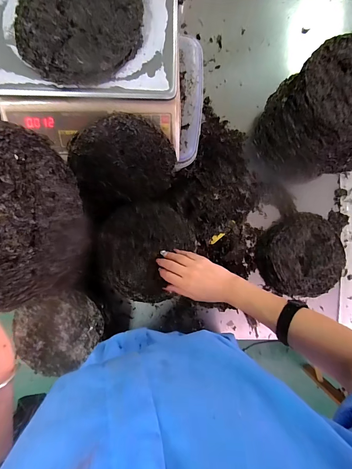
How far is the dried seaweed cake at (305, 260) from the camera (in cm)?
74.7
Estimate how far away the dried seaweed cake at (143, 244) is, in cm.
58.8
